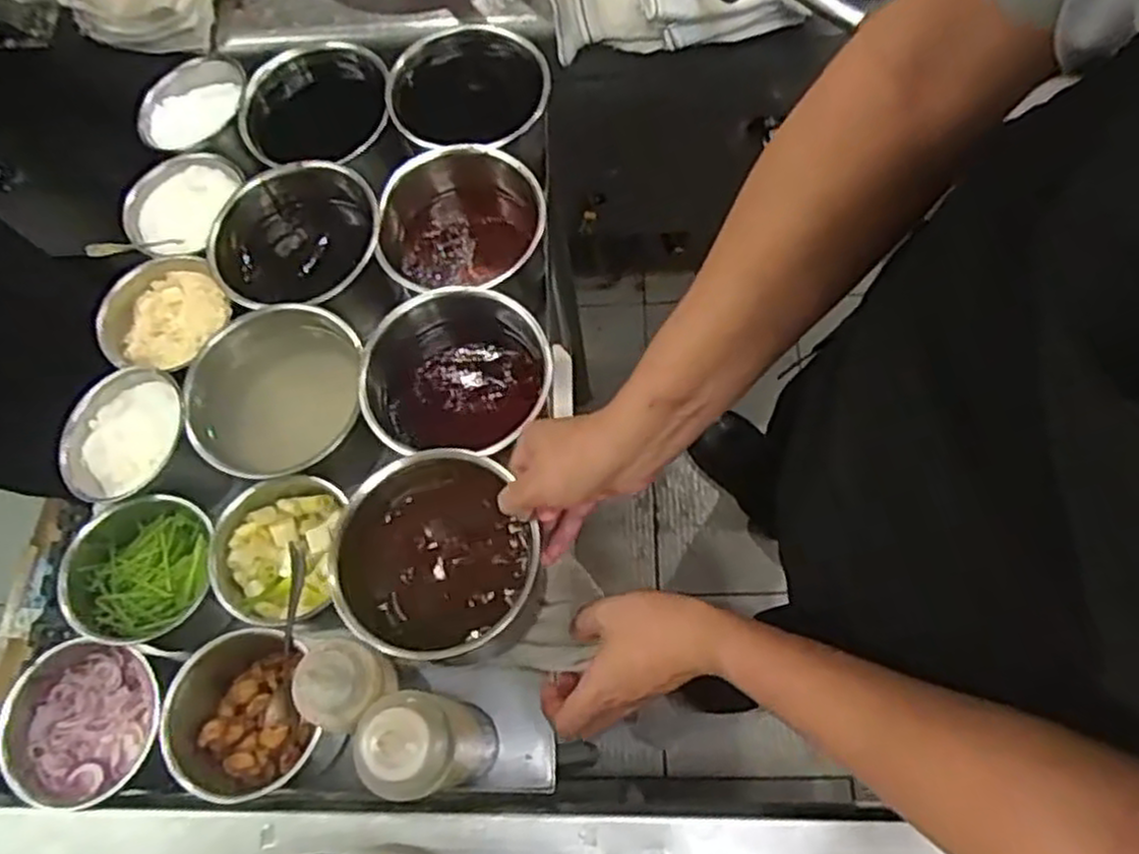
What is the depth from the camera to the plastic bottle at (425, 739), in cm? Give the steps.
Edges: (351, 745), (499, 745)
Actual size across the view ≈ 10.2 cm
Apparent size = 499 - 351 = 148 px
Focal length ≈ 790 px
Depth = focal length · actual size / apparent size = 790 · 10.2 / 148 = 54.4 cm
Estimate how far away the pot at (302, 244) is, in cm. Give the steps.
Edges: (208, 242), (376, 241)
Actual size across the view ≈ 16.1 cm
Apparent size = √((376 - 208)² + (242 - 241)²) = 168 px
Depth = focal length · actual size / apparent size = 790 · 16.1 / 168 = 75.7 cm
